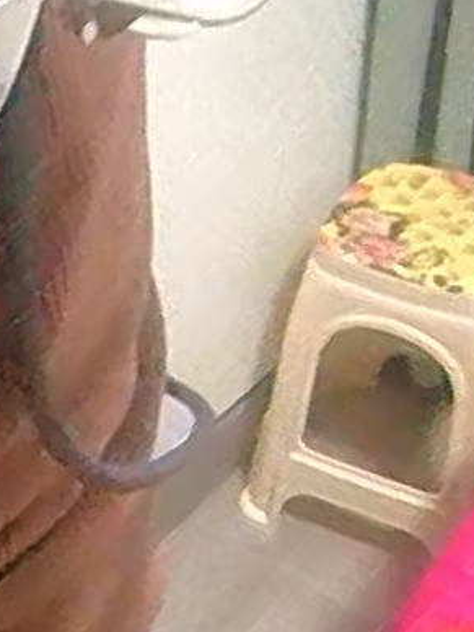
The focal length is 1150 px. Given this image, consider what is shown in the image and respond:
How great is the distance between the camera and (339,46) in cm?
152.6

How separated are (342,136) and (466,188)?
18.3cm

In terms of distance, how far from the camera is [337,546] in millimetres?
1611

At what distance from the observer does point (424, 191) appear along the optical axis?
1.556m

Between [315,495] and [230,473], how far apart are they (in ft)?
0.454

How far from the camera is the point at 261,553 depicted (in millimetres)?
1627

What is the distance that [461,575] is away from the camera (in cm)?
89.3

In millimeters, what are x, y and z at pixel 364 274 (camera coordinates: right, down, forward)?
(160, -51, 1448)

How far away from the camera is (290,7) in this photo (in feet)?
4.713

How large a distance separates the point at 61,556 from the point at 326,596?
4.352 feet

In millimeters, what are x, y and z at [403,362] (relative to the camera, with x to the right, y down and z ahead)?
(265, 75, 1821)

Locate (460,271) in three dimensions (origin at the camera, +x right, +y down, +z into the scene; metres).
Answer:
(0.279, -0.055, 1.433)

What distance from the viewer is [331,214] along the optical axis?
1.489 meters

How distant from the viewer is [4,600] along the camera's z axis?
30.7 centimetres

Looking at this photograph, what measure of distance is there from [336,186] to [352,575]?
53.9cm

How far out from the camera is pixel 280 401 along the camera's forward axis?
1598 mm
